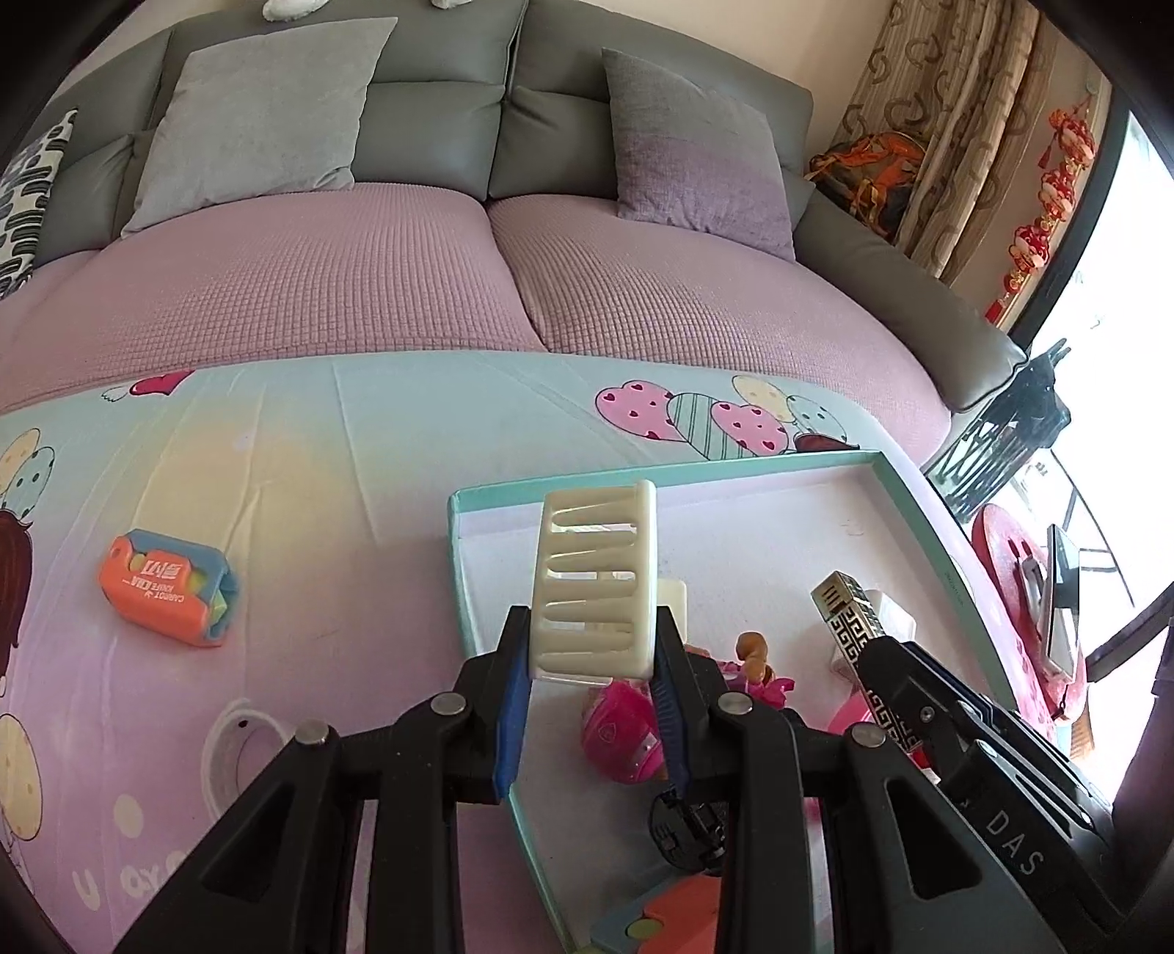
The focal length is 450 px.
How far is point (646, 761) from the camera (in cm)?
11.8
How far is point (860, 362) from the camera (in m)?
0.513
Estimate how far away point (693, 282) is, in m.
0.456
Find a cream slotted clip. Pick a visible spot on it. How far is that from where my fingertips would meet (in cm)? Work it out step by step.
Where the fingertips would meet: pixel (584, 623), depth ≈ 13.1 cm
Cream slotted clip: pixel (593, 617), depth ≈ 10.1 cm
Ahead = object depth − fingertip depth = 10.1 − 13.1 = -3.0 cm
Right of the fingertips ≈ 0.2 cm
Down from the fingertips ≈ -0.9 cm
Total distance = √(ahead² + right² + down²) = √((-3.0)² + 0.2² + (-0.9)²) = 3.1 cm
